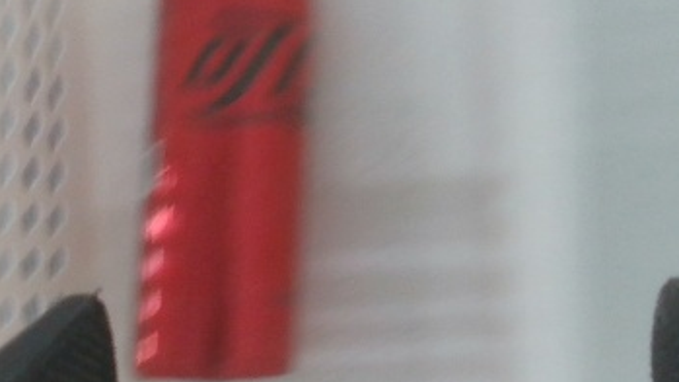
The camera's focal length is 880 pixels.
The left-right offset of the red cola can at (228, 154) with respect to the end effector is 0.043 m to the left.
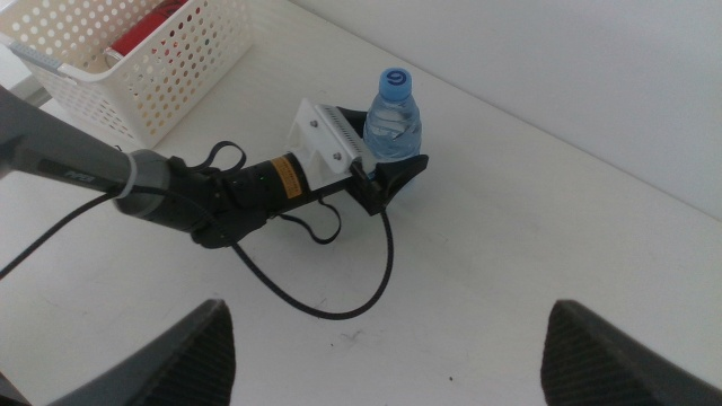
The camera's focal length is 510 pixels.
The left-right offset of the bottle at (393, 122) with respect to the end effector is 0.025 m to the right.
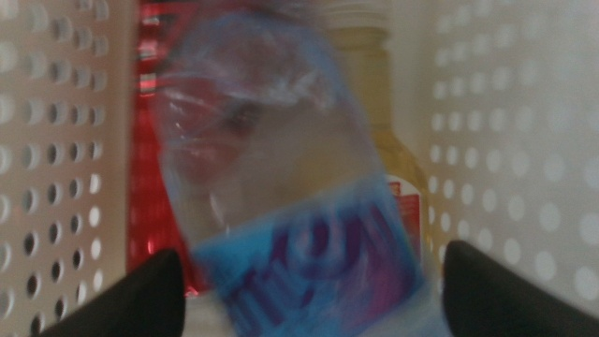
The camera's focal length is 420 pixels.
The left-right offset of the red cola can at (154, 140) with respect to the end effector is 0.076 m to the left.
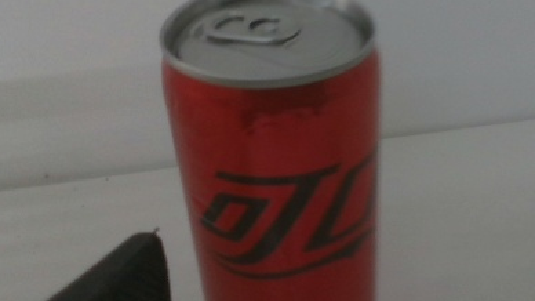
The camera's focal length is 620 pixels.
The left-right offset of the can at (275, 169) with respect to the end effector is 0.022 m to the left.
